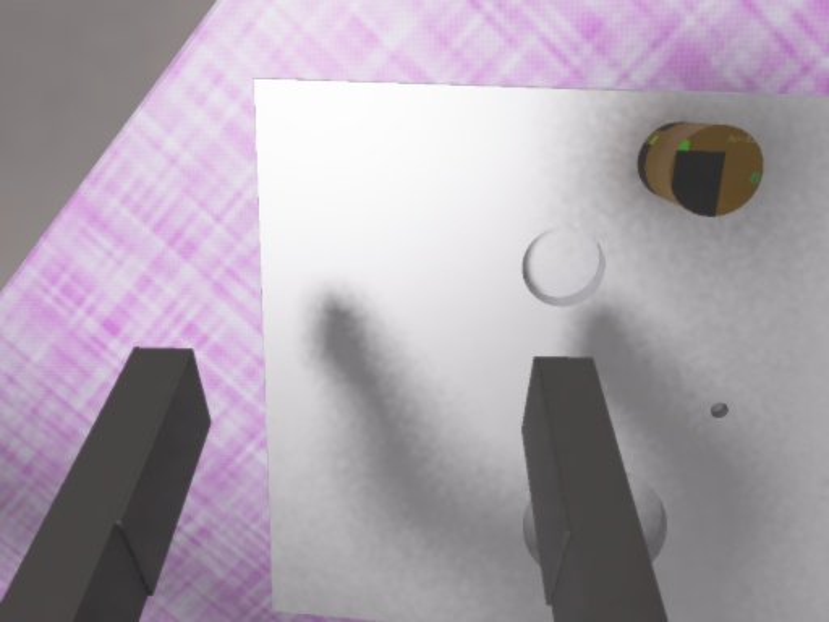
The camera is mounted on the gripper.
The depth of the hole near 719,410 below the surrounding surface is 0.4 cm.
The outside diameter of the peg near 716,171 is 2.0 cm.
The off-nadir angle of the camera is 18°.
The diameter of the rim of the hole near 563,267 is 2.3 cm.
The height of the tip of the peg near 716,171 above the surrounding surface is 3.2 cm.
